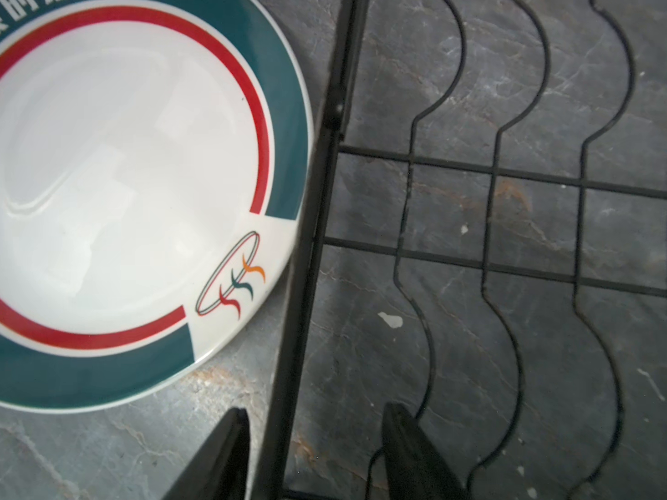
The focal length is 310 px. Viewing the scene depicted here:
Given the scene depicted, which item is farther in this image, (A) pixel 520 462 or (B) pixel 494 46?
(B) pixel 494 46

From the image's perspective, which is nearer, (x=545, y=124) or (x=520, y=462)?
(x=520, y=462)

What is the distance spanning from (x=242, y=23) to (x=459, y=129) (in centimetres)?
11.7

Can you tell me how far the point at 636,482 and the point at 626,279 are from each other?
0.08 meters

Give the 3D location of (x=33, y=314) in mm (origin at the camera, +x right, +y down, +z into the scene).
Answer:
(-136, 27, 130)

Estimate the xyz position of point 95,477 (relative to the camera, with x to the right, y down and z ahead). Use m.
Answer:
(-0.107, 0.096, 0.132)

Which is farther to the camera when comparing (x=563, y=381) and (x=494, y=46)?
(x=494, y=46)

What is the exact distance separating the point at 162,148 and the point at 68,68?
0.217 feet

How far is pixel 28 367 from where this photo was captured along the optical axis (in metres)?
0.12

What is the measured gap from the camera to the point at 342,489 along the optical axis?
0.13 metres

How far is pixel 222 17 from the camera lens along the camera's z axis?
14.7cm

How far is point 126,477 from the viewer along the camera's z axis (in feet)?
0.43

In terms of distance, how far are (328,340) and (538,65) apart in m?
0.17

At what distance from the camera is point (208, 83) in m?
0.15

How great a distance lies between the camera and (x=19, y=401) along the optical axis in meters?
0.11

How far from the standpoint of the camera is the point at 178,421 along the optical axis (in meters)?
0.14

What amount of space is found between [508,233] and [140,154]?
181mm

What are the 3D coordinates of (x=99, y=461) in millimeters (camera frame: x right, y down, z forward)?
(-106, 90, 133)

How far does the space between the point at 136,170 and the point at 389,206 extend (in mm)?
125

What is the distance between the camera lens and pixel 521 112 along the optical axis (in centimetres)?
15.8

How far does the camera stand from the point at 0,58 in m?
0.14
